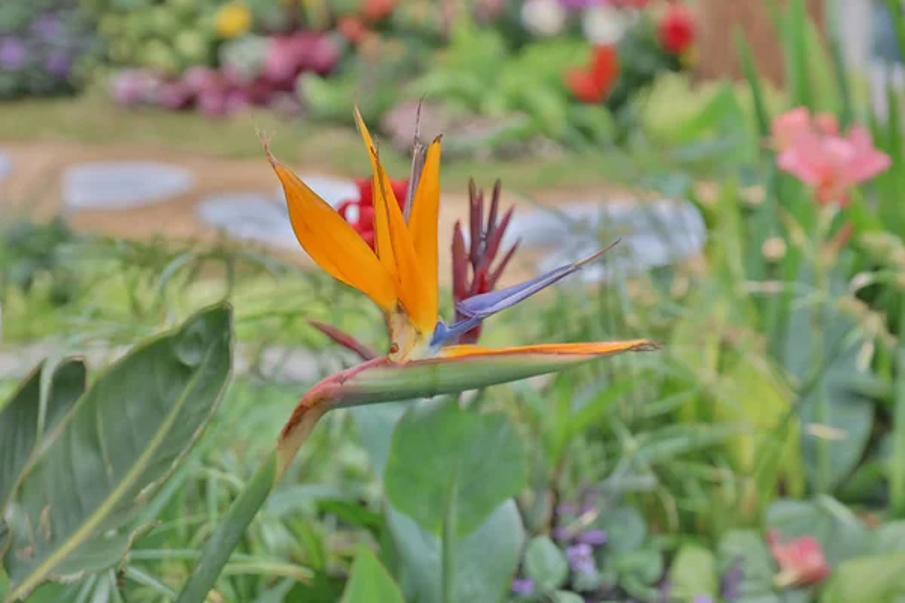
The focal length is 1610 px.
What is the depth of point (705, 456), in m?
1.68
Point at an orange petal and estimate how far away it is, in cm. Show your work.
Location: (552, 348)
Endpoints: (441, 353), (656, 345)
Apparent span = √((656 - 441)² + (353 - 345)²) = 215 px
Real span ≈ 11.0 cm
Depth = focal length · real span / apparent span = 1610 · 11.0 / 215 = 82.4 cm
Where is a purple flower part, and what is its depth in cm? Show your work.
Location: (501, 302)
Endpoints: (430, 339), (611, 246)
Apparent span = √((611 - 430)² + (339 - 246)²) = 203 px
Real span ≈ 11.0 cm
Depth = focal length · real span / apparent span = 1610 · 11.0 / 203 = 87.2 cm
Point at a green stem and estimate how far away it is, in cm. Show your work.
Location: (818, 350)
Endpoints: (821, 211), (821, 492)
Apparent span = 492 - 211 = 281 px
Real span ≈ 28.5 cm
Depth = focal length · real span / apparent span = 1610 · 28.5 / 281 = 163.3 cm
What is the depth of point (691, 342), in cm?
174.9
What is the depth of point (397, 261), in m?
0.87
